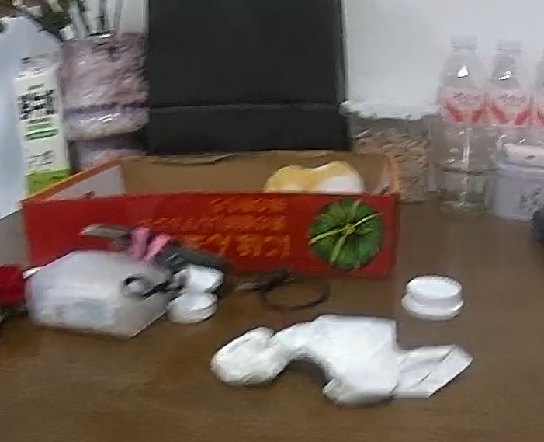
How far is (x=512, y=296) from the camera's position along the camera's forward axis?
41.8 cm

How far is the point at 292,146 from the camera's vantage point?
714mm

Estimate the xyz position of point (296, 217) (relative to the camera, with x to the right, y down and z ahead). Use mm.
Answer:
(19, -3, 449)

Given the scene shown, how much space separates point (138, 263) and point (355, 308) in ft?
0.496

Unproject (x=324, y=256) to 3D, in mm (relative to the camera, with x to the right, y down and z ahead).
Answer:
(41, 28, 455)

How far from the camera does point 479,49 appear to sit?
72.3 cm

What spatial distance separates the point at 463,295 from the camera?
41.7 cm

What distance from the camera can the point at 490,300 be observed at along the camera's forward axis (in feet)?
1.348

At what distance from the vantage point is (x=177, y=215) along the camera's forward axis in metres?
0.463

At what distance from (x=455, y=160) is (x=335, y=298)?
1.103 ft

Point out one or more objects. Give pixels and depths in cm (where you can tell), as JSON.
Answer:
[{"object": "red cardboard box", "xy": [239, 224], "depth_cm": 45.7}, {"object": "small white lid", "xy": [434, 293], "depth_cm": 38.4}, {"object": "clear plastic pack", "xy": [95, 290]}, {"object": "crumpled white bag", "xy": [341, 359], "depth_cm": 28.5}]

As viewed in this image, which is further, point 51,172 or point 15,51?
point 15,51

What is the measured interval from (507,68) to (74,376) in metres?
0.655

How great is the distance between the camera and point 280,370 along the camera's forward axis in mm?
301

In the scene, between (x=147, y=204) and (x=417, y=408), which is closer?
(x=417, y=408)

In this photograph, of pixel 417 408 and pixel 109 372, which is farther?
pixel 109 372

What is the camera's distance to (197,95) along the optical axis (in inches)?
28.70

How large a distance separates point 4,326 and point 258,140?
0.414 meters
